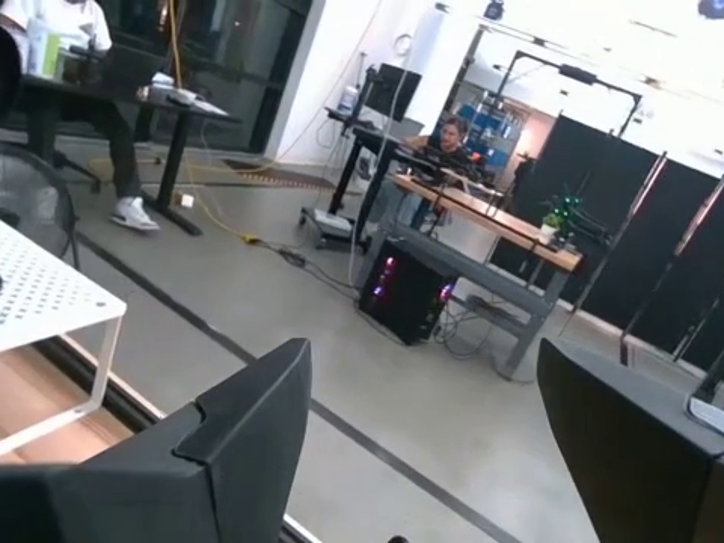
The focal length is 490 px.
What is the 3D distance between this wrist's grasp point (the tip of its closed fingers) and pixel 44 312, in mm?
467

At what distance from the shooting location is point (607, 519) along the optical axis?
0.078 metres

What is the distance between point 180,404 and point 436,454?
106.4 centimetres

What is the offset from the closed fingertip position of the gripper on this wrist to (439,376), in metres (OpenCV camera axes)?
(0.422, 0.567, 2.611)

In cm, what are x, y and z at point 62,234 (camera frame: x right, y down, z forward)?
(-122.0, -15.1, 205.0)

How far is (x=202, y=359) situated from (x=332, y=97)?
407.4cm

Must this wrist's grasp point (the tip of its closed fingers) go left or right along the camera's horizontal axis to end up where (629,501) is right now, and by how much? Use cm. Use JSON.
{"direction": "right", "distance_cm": 2.5}

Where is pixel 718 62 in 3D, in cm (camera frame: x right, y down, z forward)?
(313.6, -183.7, 409.9)

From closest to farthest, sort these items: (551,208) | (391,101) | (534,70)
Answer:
(551,208) → (391,101) → (534,70)

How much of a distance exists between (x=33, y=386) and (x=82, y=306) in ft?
0.474

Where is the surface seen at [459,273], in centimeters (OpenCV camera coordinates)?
(58.6, 1.3, 290.7)

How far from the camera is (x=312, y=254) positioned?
3.667 meters

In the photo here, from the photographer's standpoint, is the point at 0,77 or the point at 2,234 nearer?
the point at 0,77

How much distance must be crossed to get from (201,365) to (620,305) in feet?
13.466

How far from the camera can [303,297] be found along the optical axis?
2.986 metres

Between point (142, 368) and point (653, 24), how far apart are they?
496.0cm

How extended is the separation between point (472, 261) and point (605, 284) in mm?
2368

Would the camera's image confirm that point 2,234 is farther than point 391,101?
No

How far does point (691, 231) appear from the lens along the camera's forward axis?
4.301m

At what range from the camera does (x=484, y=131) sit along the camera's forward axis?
414.3cm

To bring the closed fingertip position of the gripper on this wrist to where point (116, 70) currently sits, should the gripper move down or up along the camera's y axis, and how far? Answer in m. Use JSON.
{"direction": "up", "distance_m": 1.021}

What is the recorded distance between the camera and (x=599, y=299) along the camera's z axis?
4.722 m

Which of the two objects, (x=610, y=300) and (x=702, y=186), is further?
(x=610, y=300)

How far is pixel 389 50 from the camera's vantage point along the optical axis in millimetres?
5186

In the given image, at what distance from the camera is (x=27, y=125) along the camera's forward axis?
2.616m

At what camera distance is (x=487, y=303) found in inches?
127.44

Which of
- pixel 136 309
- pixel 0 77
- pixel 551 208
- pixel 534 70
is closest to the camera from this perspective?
pixel 0 77
